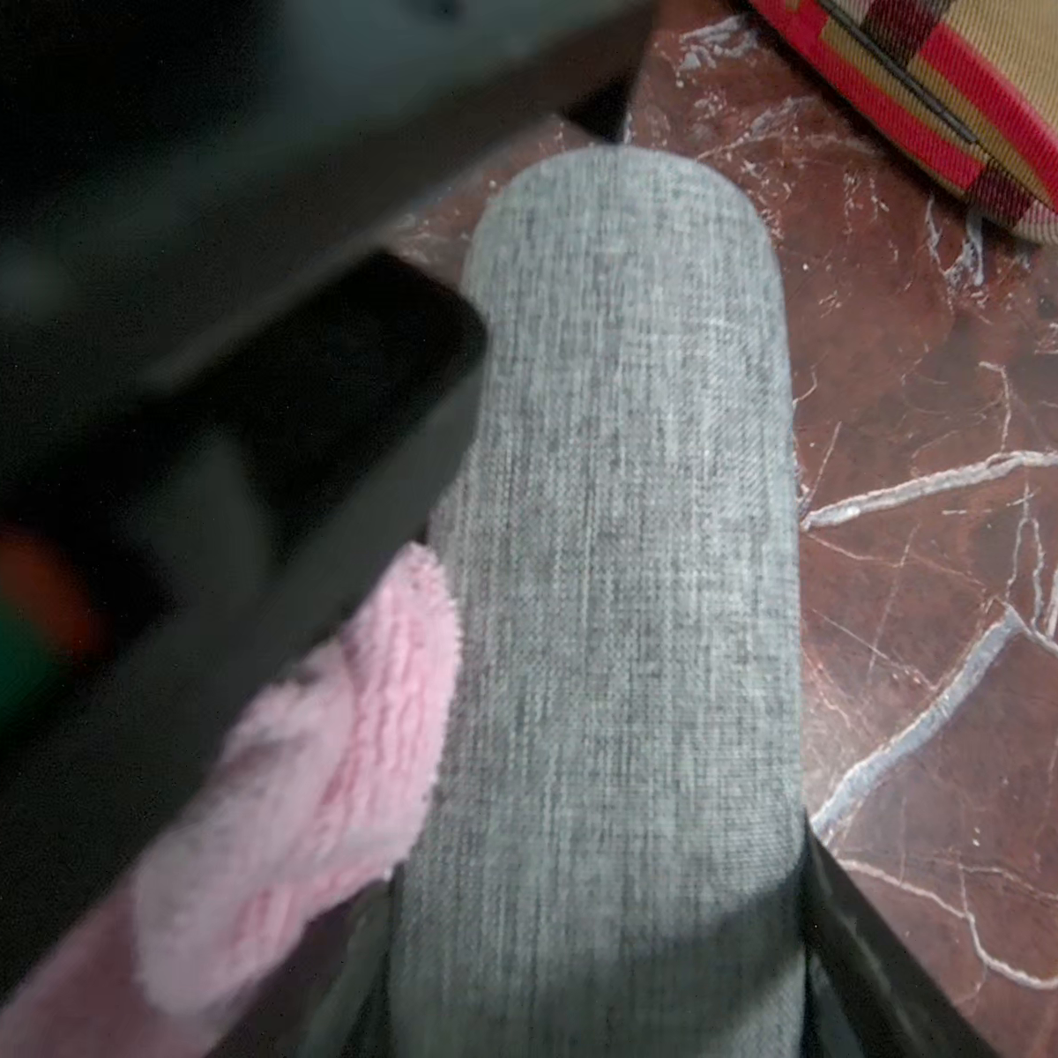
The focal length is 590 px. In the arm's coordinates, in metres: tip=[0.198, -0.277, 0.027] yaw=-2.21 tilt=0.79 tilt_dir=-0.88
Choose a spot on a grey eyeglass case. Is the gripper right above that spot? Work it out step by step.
Grey eyeglass case: at (618, 596)
Where the gripper would land: (594, 860)
Error right in the picture ~ -0.001 m
Error up in the picture ~ 0.037 m
Picture right, in the arm's axes = (cos(yaw), sin(yaw)) = (cos(-2.21), sin(-2.21)) = (-0.597, -0.803)
Picture up, in the arm's axes = (-sin(yaw), cos(yaw)) = (0.803, -0.597)
Move = error right * picture right + error up * picture up = -0.001 * (-0.597, -0.803) + 0.037 * (0.803, -0.597) = (0.030, -0.021) m
Target = tip + move = (0.198, -0.277) + (0.030, -0.021) = (0.228, -0.298) m
Length of the move = sqrt(0.030**2 + (-0.021)**2) = 0.037 m
Lined up (within 0.02 m)? 0.037 >= 0.02, so no
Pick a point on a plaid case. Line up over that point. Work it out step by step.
Plaid case: at (986, 100)
Where the gripper would land: (594, 860)
Error right in the picture ~ 0.102 m
Error up in the picture ~ 0.163 m
Picture right, in the arm's axes = (cos(yaw), sin(yaw)) = (cos(-2.21), sin(-2.21)) = (-0.597, -0.803)
Picture up, in the arm's axes = (-sin(yaw), cos(yaw)) = (0.803, -0.597)
Move = error right * picture right + error up * picture up = 0.102 * (-0.597, -0.803) + 0.163 * (0.803, -0.597) = (0.070, -0.179) m
Target = tip + move = (0.198, -0.277) + (0.070, -0.179) = (0.268, -0.456) m
Length of the move = sqrt(0.070**2 + (-0.179)**2) = 0.192 m
Already lined up (within 0.02 m)? 0.192 >= 0.02, so no
